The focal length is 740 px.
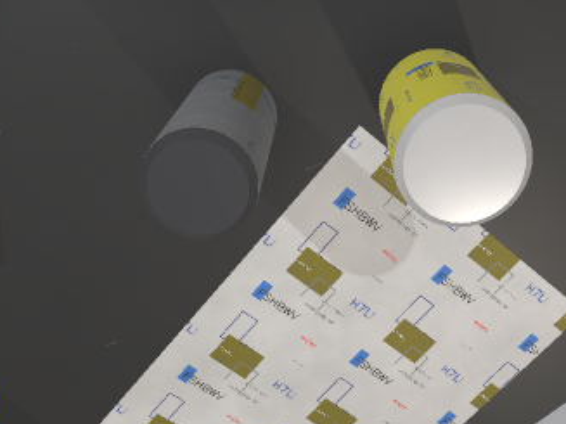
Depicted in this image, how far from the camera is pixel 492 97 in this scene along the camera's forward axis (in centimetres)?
33.3

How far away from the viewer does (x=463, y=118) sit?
13.11 inches

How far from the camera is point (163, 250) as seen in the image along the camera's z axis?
0.502 meters

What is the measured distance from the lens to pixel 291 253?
497mm

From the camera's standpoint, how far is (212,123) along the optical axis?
1.126 ft

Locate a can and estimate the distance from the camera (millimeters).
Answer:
[212,156], 335 millimeters

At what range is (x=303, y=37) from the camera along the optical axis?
1.461 feet

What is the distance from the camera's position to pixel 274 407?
1.787 ft

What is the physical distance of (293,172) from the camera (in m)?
0.477
